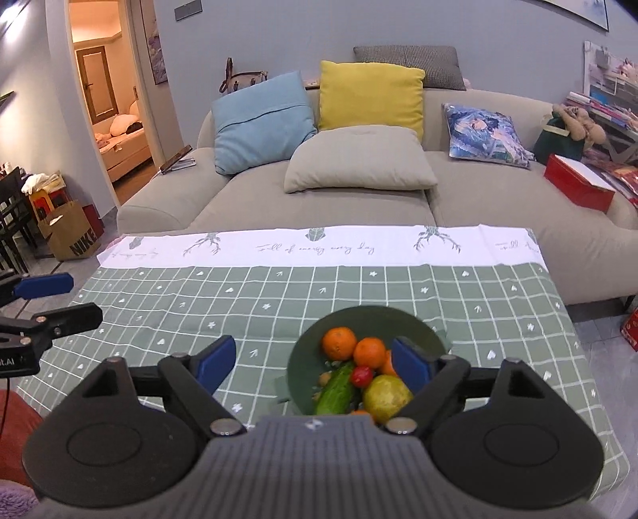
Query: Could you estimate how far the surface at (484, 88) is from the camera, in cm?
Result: I'd estimate 110.6 cm.
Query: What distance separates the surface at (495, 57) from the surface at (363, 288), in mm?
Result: 1422 mm or so.
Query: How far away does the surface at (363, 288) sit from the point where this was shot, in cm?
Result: Approximately 54.6 cm.
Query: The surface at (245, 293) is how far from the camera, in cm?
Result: Looks like 57.3 cm.
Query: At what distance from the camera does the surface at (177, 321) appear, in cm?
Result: About 52.9 cm from the camera.
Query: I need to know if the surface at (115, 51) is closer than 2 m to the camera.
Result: nope
